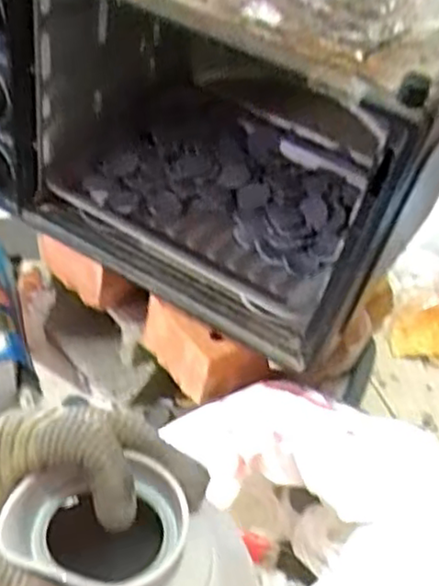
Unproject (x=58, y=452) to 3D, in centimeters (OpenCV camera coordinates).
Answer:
(-7.0, 6.8, 28.5)

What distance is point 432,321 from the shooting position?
3.860ft

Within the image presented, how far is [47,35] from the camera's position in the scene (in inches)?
27.50

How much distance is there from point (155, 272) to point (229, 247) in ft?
0.291

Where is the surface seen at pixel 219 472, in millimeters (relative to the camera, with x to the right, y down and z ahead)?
(1, 174, 652)

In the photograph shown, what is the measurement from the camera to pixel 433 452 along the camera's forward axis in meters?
0.666

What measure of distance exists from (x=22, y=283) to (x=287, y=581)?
2.300 feet

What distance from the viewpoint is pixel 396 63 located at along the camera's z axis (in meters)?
0.557

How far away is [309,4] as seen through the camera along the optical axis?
60.5 centimetres

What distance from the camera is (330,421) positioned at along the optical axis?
66.8cm

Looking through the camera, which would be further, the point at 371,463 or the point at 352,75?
the point at 371,463

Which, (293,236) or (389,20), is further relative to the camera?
(293,236)

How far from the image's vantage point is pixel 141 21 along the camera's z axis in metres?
0.815

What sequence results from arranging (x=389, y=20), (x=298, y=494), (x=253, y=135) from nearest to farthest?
(x=389, y=20) → (x=298, y=494) → (x=253, y=135)

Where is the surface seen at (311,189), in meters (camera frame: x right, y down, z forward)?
(0.104, -0.116, 0.857)

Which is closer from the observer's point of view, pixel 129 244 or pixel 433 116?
pixel 433 116

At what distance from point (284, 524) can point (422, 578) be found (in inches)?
6.70

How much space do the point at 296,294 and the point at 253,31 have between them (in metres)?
0.268

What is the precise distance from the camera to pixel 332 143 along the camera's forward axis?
0.955 meters

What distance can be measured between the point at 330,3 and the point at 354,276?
0.704 ft

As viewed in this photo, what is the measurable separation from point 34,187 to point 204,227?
0.655ft

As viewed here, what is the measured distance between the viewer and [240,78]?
3.188 feet

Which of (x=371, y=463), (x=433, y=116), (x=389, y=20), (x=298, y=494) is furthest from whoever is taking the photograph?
(x=298, y=494)
